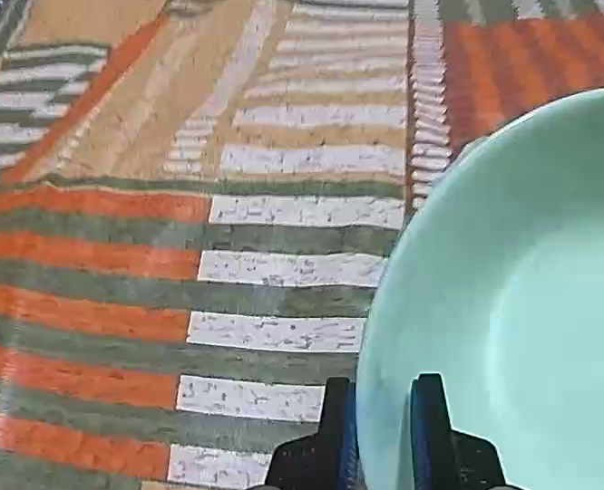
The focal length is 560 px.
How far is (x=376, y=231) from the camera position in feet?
0.67

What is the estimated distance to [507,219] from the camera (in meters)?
0.13

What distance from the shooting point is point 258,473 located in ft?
0.55

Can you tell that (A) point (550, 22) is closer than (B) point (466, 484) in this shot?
No

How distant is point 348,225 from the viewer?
20.7 cm

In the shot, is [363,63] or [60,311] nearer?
[60,311]

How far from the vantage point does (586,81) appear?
231 mm

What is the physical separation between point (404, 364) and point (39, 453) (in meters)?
0.13

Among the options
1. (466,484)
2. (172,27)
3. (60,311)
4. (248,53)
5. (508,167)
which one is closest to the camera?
(466,484)

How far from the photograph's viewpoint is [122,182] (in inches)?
8.75

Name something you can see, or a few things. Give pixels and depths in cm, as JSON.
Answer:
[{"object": "patchwork tablecloth", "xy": [208, 120], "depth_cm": 24.4}]

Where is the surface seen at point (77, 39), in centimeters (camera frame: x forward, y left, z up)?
(36.4, 16.8, 14.7)

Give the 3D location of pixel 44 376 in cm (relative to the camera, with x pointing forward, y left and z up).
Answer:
(18.3, 9.4, -4.6)

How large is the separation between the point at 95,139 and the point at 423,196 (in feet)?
0.49

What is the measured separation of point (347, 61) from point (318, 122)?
2.46 inches

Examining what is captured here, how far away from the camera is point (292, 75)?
0.27 meters

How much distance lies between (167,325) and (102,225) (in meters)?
0.05

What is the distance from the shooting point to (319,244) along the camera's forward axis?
205 millimetres
